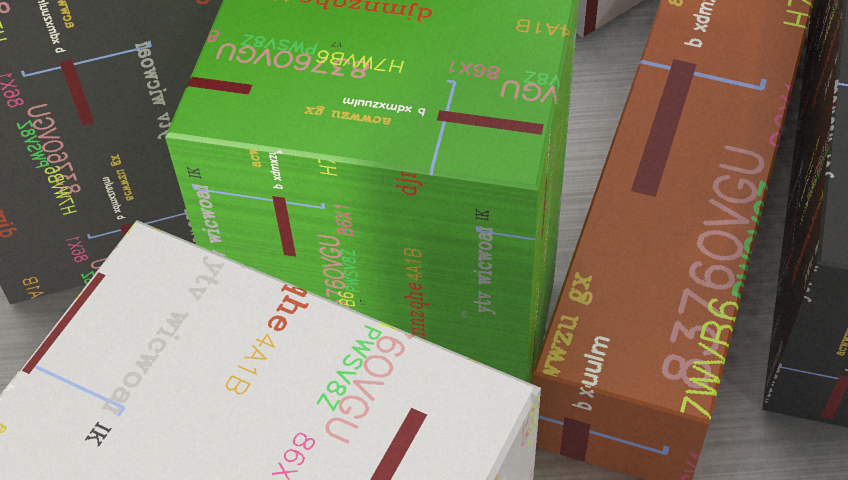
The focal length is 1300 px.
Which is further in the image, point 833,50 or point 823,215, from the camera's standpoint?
point 833,50

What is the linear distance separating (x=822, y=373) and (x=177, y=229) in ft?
0.613

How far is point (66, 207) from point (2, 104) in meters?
0.045

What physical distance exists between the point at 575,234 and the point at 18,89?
0.169 m

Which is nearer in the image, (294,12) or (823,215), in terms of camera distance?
(294,12)

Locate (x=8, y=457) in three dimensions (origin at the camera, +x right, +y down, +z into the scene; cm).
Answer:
(-5.6, 2.9, 17.4)

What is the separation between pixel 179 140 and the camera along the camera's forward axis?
0.266 m

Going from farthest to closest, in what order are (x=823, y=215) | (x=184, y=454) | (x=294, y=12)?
1. (x=823, y=215)
2. (x=294, y=12)
3. (x=184, y=454)

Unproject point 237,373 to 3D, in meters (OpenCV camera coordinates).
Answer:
(-0.026, 0.019, 0.181)

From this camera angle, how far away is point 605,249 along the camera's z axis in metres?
0.347

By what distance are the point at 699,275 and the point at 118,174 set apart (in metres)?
0.160

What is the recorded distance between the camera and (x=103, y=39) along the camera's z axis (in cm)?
32.0

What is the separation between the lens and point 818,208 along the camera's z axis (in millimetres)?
321

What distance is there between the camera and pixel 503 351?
306 mm

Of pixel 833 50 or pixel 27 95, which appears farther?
pixel 833 50

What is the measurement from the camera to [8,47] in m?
0.314

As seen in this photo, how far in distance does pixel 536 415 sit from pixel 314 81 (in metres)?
0.113

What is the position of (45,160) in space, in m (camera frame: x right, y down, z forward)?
(-0.101, -0.021, 0.347)

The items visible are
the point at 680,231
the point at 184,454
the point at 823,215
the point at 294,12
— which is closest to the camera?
the point at 184,454

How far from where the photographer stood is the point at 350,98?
27.0 centimetres

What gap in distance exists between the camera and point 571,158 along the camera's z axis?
0.417 metres

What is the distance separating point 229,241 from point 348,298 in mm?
31

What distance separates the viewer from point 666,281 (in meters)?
0.340
